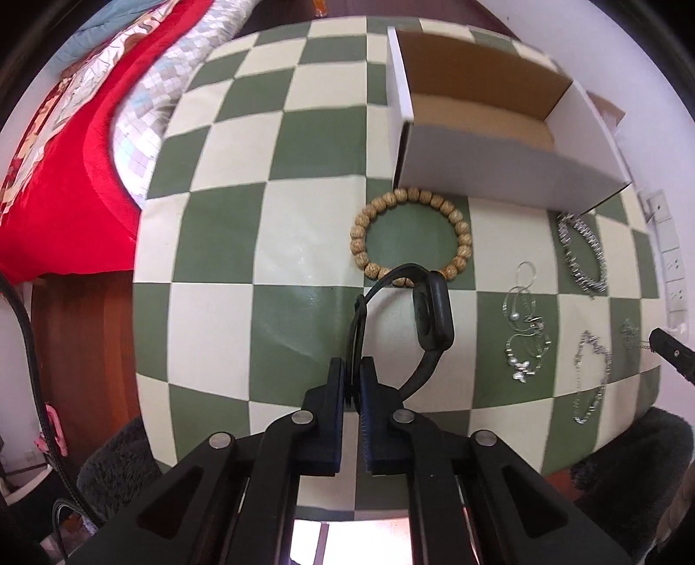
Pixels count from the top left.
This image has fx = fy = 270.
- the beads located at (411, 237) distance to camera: 16.9 cm
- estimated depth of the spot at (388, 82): 15.8 cm
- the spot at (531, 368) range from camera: 15.2 cm
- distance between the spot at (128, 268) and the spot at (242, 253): 47.6 cm
